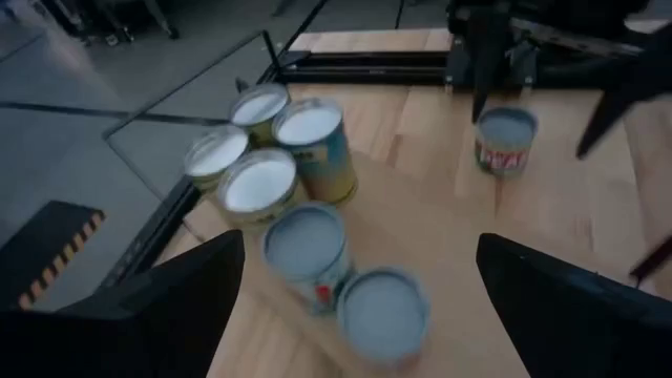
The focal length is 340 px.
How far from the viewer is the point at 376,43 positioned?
2.163 ft

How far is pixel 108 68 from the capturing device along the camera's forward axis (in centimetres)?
304.1

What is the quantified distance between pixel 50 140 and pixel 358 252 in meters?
3.000

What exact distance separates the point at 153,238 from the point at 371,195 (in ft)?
0.950

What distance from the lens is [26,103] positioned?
2.903 meters

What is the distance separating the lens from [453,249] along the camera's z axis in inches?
12.98

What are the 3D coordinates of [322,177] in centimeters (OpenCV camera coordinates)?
(-1.6, -1.4, 34.1)

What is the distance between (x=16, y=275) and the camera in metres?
1.564

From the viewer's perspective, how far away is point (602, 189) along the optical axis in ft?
1.235

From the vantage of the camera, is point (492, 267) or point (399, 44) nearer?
point (492, 267)

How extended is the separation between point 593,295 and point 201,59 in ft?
10.365

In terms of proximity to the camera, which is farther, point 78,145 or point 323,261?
point 78,145

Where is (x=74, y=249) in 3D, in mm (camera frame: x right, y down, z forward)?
(-1320, 286, 1680)

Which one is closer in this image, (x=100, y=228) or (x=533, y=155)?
(x=533, y=155)

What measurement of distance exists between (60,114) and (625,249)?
346.4 cm

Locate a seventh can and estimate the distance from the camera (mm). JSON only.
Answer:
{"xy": [505, 141], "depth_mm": 370}

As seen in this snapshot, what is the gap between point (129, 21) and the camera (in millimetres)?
3301

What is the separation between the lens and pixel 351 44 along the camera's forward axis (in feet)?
2.219
